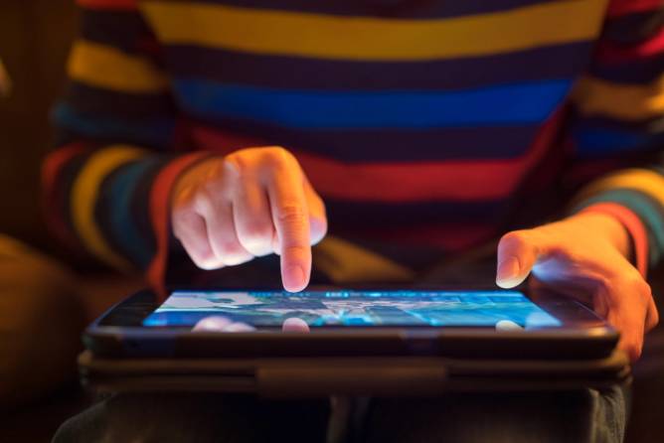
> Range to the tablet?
about 46.7 cm
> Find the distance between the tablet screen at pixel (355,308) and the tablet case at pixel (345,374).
about 7.5 cm
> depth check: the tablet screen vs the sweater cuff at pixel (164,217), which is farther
the sweater cuff
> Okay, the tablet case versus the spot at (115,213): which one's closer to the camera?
the tablet case
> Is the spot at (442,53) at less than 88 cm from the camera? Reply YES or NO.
YES
